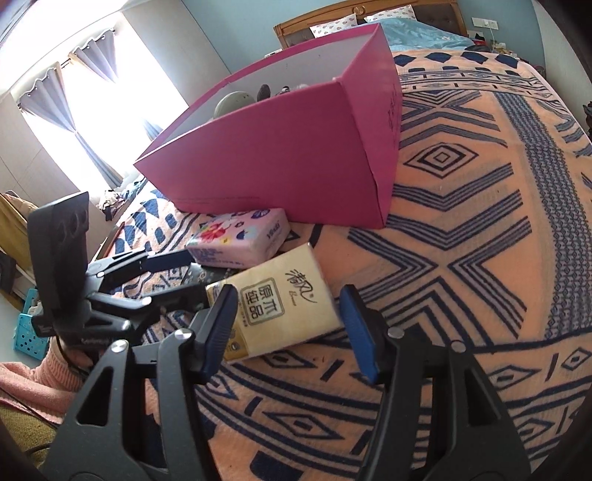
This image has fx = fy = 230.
sensor-to-spot at (112, 207) distance:
1.67m
the spot at (241, 58) behind the spot at (313, 362) (depth):
2.01m
camera range to the spot at (416, 167):
0.16m
the spot at (471, 236) camera distance:
0.11m
range to the spot at (272, 270):
0.13m
the spot at (468, 252) camera depth:
0.11m
distance from the spot at (313, 362) to the spot at (241, 58):
3.02m
